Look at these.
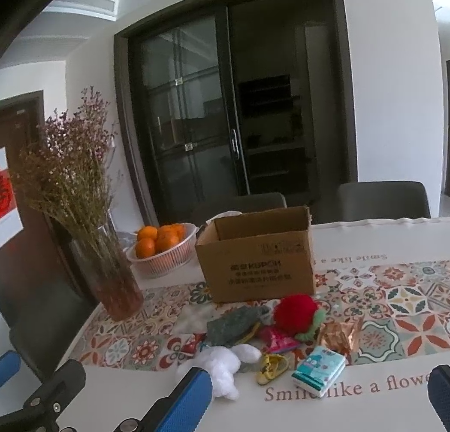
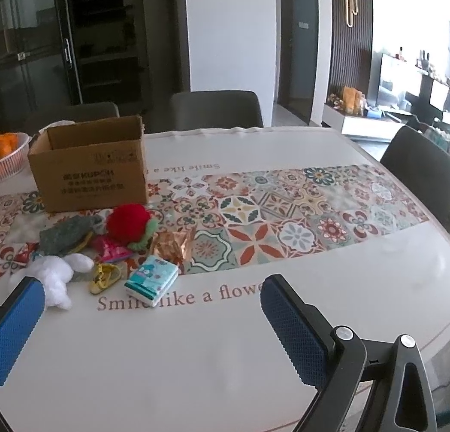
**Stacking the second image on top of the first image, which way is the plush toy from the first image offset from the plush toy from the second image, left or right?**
right

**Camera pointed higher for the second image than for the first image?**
no

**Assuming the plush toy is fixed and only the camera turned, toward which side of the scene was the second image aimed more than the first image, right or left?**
right

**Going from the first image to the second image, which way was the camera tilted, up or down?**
down

